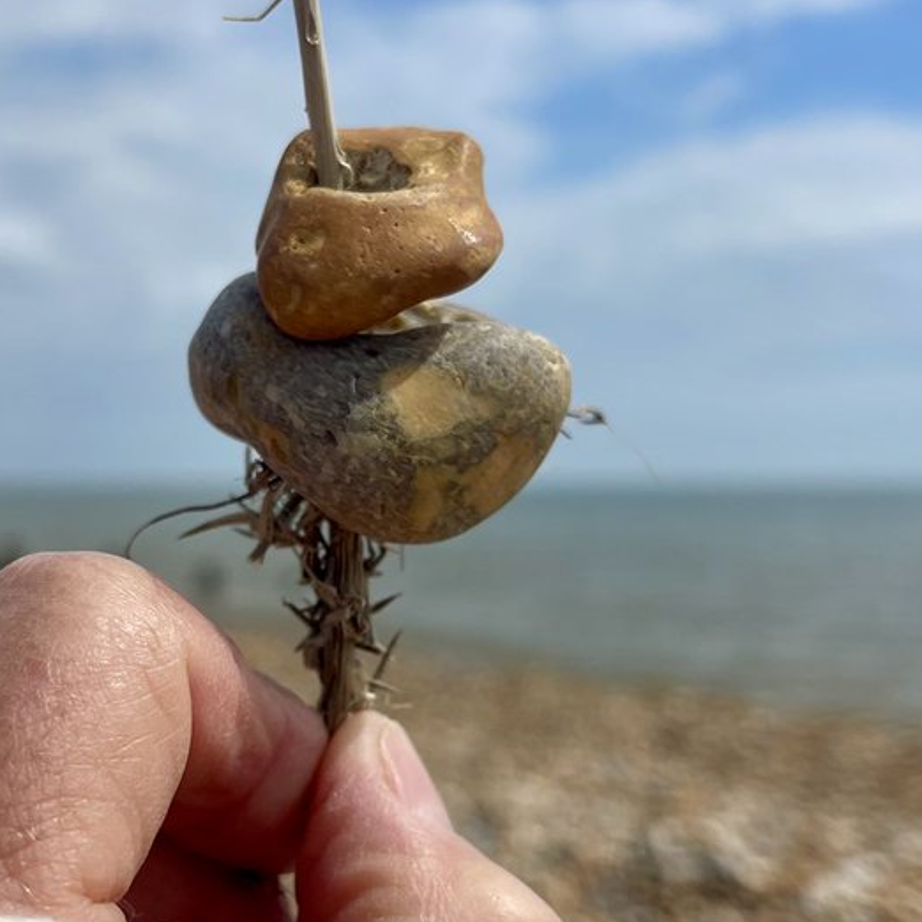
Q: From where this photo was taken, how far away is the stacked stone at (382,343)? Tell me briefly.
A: Maybe 26.0 cm.
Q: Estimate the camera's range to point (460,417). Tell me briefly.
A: 25.6 cm from the camera.
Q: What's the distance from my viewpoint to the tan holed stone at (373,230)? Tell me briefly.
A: It's 25.0 cm away.
